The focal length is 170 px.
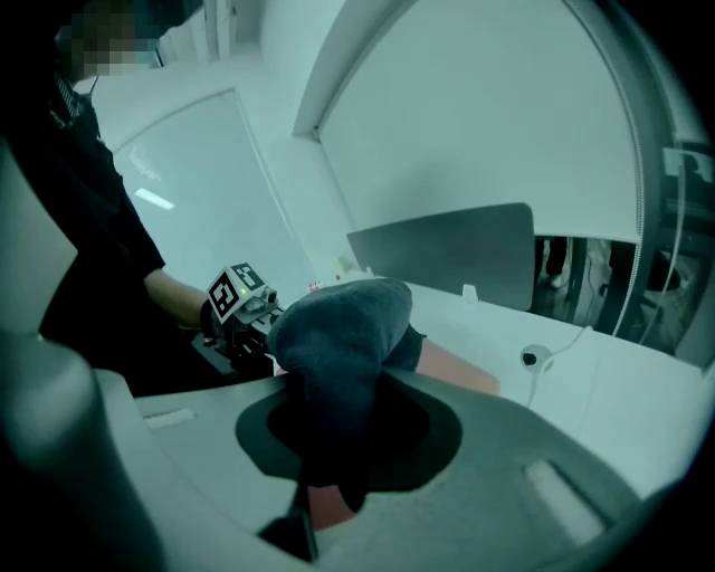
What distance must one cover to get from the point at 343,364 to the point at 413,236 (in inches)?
18.50

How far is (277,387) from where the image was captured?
0.224 feet

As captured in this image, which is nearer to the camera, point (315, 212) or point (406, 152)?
point (406, 152)

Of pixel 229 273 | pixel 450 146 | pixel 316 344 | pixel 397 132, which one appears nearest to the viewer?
pixel 316 344

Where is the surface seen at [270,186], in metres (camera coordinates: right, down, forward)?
(-0.523, -0.592, 0.876)

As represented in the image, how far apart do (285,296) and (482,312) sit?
99.5 cm

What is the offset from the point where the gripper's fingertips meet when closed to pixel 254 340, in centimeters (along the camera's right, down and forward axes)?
(-16.2, 4.0, 13.8)

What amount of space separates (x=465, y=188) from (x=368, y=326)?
53.6 centimetres

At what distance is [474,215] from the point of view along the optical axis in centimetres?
29.0

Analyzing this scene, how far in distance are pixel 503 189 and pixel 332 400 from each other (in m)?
0.55

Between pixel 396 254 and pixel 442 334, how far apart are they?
33.6cm

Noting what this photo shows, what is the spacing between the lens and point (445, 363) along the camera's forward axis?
29.5cm

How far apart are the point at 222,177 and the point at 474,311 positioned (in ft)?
4.43

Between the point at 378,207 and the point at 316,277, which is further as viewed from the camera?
the point at 316,277

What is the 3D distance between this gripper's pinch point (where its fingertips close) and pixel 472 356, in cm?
29.9

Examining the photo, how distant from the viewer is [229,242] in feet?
2.74

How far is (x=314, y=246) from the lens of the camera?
1028 millimetres

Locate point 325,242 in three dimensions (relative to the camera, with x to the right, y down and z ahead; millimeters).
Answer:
(-201, -259, 1050)

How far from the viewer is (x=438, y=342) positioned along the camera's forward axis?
1.143 ft

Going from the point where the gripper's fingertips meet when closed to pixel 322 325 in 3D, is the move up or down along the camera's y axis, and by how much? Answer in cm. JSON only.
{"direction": "up", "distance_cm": 3.0}

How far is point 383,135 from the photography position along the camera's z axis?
52.6 cm

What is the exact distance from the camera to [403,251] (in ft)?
1.83

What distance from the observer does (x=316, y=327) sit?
87mm

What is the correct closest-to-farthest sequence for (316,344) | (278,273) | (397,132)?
(316,344) → (397,132) → (278,273)

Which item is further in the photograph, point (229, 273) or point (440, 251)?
point (440, 251)

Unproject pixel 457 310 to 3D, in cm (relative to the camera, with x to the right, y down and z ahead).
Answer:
(26.5, 7.0, 40.6)

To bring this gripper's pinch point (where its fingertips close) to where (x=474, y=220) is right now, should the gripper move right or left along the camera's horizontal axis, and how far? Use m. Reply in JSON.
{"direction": "right", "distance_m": 0.248}
